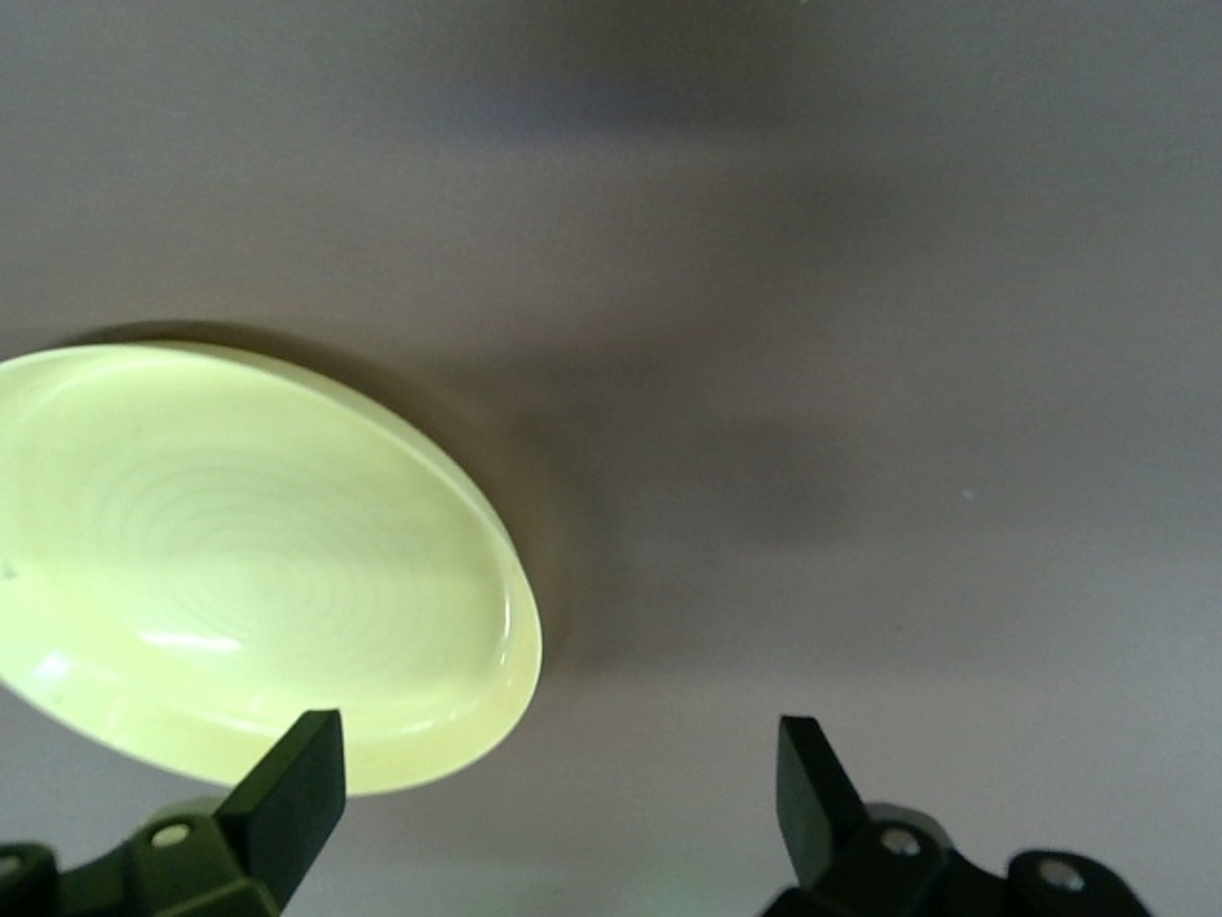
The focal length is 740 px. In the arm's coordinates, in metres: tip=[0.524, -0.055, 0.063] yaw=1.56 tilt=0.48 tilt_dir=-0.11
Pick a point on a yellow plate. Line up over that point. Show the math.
Yellow plate: at (239, 549)
Going straight down, the gripper lands at: (587, 532)
Gap right in the picture ≈ -0.109 m
Gap up in the picture ≈ -0.007 m
Picture right, in the arm's axes = (cos(yaw), sin(yaw)) = (cos(1.56), sin(1.56)) = (0.011, 1.000)
Picture up, in the arm's axes = (-sin(yaw), cos(yaw)) = (-1.000, 0.011)
Move = gap right · picture right + gap up · picture up = -0.109 · (0.011, 1.000) + (-0.007) · (-1.000, 0.011) = (0.006, -0.109) m
Goal = tip + move = (0.524, -0.055) + (0.006, -0.109) = (0.530, -0.164) m
Length of the move = √(0.006² + (-0.109)²) = 0.109 m
Already lined up (within 0.02 m)? 0.109 ≥ 0.02, so no
